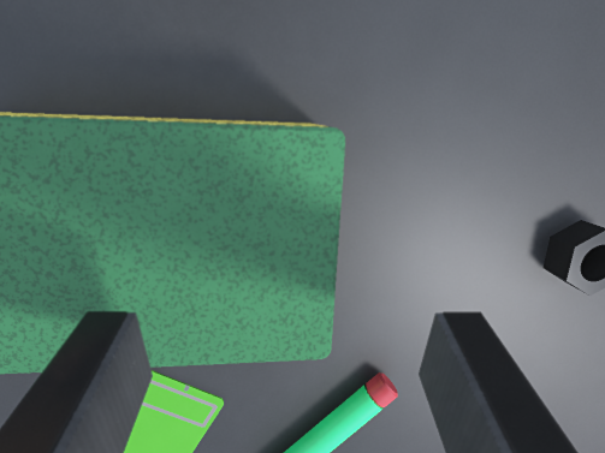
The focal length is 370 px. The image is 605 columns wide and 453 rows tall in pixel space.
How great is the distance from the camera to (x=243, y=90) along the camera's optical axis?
0.129 m

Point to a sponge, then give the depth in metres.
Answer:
(167, 236), 0.101 metres

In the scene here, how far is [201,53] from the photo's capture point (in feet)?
0.408

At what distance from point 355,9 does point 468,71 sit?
4.7cm

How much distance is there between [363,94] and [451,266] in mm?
81

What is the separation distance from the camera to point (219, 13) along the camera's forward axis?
122 mm

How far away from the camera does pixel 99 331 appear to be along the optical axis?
0.080 meters

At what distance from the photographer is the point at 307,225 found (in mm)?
105

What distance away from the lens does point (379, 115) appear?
137 mm

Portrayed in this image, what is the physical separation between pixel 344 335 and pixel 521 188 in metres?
0.097

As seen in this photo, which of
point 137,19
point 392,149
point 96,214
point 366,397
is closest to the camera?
point 96,214

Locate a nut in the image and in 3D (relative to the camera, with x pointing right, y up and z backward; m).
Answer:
(573, 251), at (0.109, -0.010, -0.149)

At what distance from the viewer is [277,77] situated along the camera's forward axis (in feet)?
0.425

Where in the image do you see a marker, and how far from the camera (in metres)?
[344, 419], 0.164 metres

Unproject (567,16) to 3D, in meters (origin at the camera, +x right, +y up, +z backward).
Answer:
(0.096, 0.076, -0.135)

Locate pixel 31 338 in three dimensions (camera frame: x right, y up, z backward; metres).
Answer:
(-0.076, -0.032, -0.105)

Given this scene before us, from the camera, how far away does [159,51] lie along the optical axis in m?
0.123

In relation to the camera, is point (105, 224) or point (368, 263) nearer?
point (105, 224)

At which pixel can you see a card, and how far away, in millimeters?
(171, 419), 165 millimeters

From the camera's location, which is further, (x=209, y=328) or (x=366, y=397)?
(x=366, y=397)

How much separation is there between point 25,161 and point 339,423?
15.2 centimetres
